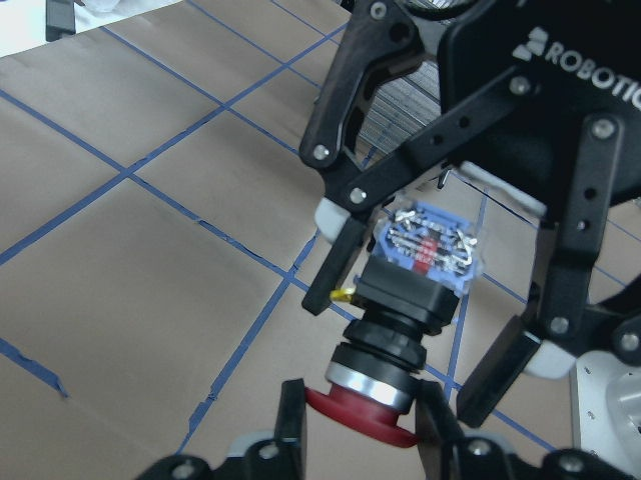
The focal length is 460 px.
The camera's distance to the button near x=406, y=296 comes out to fifteen centimetres.
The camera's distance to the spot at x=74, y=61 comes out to sixty-six centimetres.
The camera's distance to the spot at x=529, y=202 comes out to fourteen centimetres.
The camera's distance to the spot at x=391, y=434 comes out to fourteen centimetres.
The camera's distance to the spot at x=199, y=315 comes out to forty-nine centimetres.
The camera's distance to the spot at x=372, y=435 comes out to fourteen centimetres.
